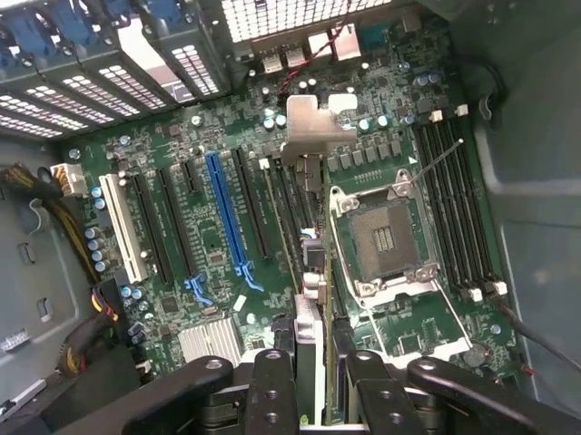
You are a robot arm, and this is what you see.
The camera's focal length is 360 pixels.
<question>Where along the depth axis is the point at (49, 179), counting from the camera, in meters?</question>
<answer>0.270 m.</answer>
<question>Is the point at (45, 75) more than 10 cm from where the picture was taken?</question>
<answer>Yes.</answer>
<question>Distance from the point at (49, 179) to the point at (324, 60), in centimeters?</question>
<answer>22.7 cm.</answer>
